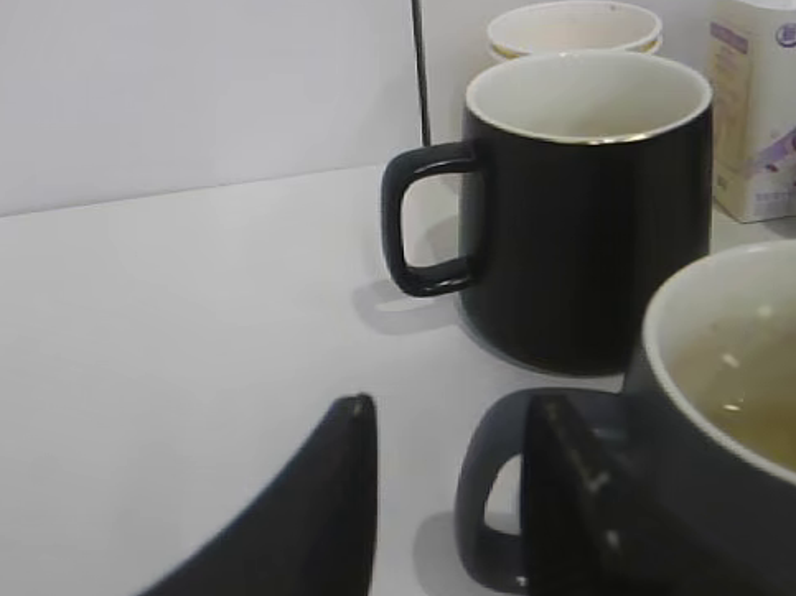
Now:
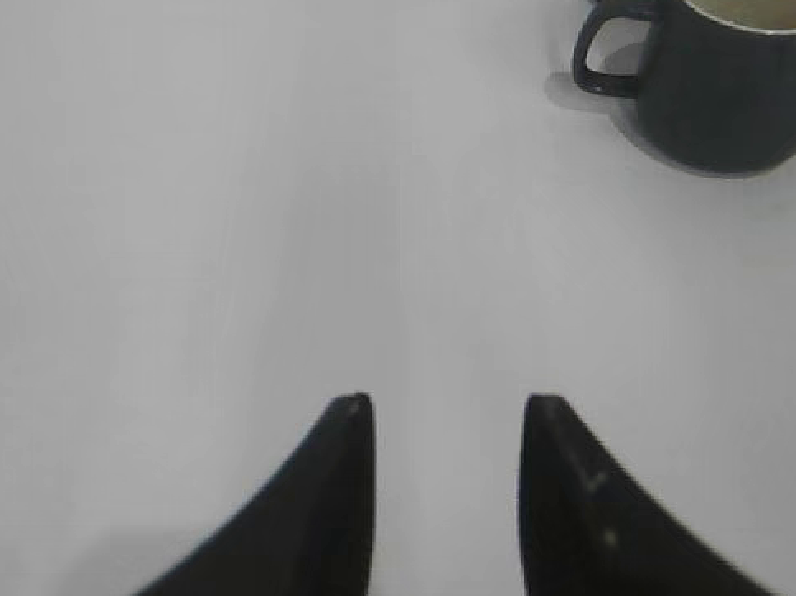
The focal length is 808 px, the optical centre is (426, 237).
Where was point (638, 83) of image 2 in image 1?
hidden
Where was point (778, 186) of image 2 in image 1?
out of view
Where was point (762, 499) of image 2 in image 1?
out of view
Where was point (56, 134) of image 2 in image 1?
out of view
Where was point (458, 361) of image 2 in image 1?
out of view
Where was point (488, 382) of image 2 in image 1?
out of view
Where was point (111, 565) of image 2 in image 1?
out of view
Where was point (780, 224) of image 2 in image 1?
out of view
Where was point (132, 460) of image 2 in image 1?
out of view
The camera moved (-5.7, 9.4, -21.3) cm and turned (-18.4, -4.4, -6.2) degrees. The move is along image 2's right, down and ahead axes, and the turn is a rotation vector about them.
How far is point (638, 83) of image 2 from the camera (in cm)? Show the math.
Same point in image 1: hidden, so can't triangulate
Estimated depth ≈ 40.7 cm
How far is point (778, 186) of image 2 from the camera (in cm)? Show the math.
Same point in image 1: out of view, so can't triangulate
Estimated depth ≈ 38.9 cm
